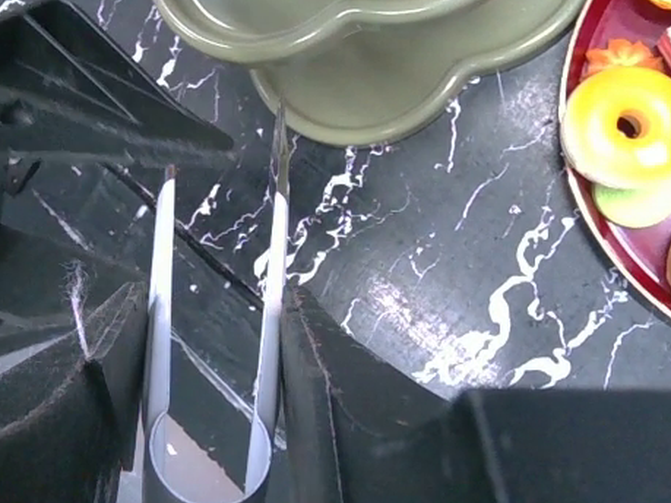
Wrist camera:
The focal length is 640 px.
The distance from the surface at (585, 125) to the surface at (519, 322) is 0.134 m.
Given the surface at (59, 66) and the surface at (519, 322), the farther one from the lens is the surface at (519, 322).
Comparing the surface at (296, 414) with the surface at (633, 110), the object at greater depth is the surface at (633, 110).
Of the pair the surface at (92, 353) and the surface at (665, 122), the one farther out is the surface at (665, 122).
